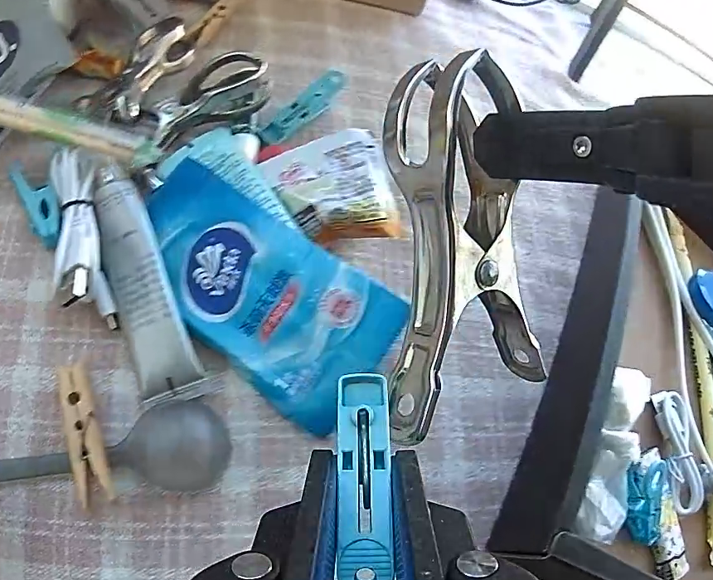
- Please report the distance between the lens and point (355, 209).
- Approx. 205 millimetres.
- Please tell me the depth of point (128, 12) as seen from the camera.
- Approx. 214 millimetres.
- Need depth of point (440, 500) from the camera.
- Approx. 192 millimetres.
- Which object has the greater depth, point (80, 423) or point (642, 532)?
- Point (642, 532).
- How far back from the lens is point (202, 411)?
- Approx. 176 millimetres.
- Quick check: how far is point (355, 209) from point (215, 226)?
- Approx. 56 millimetres.
